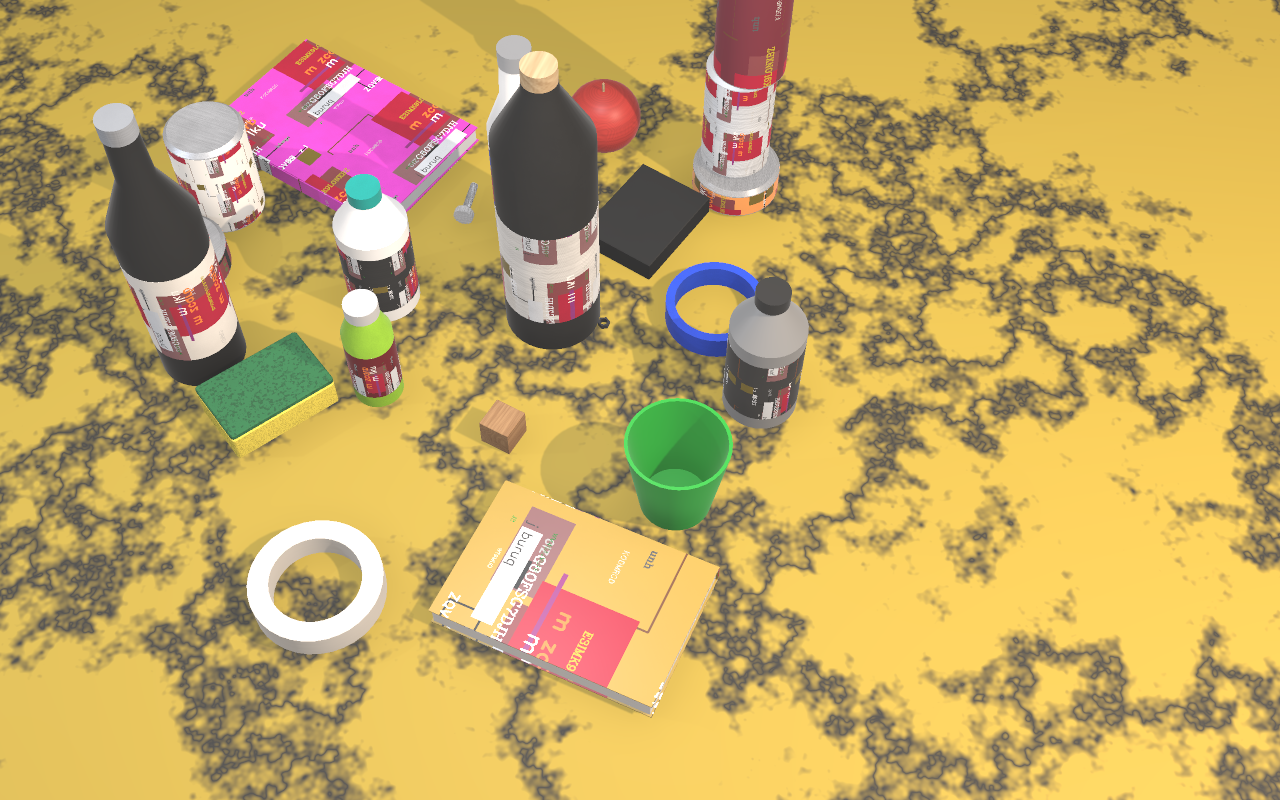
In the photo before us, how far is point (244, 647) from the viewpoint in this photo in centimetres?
122.1

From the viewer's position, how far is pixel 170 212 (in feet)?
3.95

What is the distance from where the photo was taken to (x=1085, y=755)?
1.18 m

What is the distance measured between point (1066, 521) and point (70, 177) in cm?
100.9

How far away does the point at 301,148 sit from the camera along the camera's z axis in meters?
1.50

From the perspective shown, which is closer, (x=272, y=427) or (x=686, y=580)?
(x=686, y=580)

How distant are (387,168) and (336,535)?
415 mm

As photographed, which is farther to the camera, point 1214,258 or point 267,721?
point 1214,258

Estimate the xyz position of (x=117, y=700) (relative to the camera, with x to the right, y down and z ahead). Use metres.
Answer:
(-0.413, 0.238, 1.194)

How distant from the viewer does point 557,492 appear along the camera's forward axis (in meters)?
1.30

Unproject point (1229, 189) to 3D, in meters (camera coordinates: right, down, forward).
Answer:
(0.590, -0.211, 1.511)

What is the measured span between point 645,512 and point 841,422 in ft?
0.66

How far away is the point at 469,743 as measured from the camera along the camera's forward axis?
117.7cm

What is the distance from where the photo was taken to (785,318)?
124.6 centimetres

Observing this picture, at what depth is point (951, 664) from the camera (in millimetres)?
1219

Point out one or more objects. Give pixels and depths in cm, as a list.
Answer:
- book [576,597]: 122.6 cm
- bottle [377,246]: 132.0 cm

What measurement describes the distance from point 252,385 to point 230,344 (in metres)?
0.05
